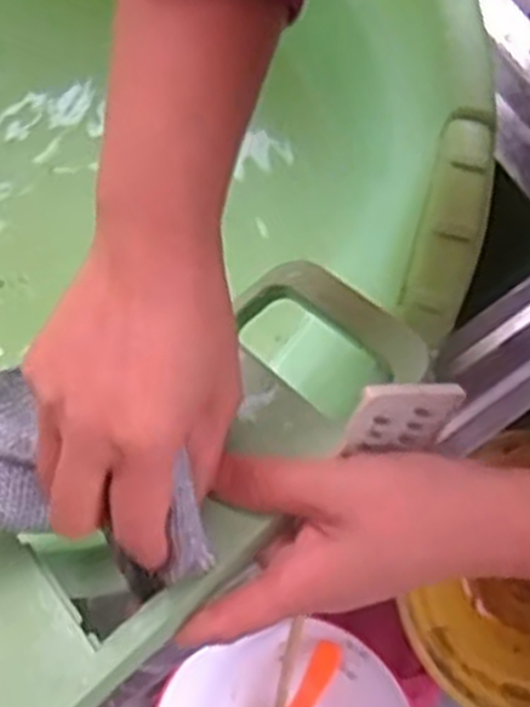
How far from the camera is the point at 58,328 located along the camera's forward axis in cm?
35.5

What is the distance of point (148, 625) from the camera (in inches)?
15.08

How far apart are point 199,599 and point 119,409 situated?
98 millimetres

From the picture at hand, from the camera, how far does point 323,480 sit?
376 millimetres

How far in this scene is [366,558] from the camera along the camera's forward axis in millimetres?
363

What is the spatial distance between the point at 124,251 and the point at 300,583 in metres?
0.146

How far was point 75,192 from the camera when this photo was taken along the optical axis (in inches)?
24.84

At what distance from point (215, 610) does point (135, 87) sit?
20.8 cm

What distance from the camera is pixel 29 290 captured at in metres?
0.617

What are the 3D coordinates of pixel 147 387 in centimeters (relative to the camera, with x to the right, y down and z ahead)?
(-4.3, 1.1, 33.7)

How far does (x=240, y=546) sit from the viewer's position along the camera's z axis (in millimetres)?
389

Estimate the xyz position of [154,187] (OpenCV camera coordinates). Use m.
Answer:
(-0.041, -0.061, 0.336)

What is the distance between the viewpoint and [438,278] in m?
0.436

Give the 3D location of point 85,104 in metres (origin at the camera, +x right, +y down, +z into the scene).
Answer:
(-0.125, -0.173, 0.628)

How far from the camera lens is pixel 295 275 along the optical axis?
1.523 ft
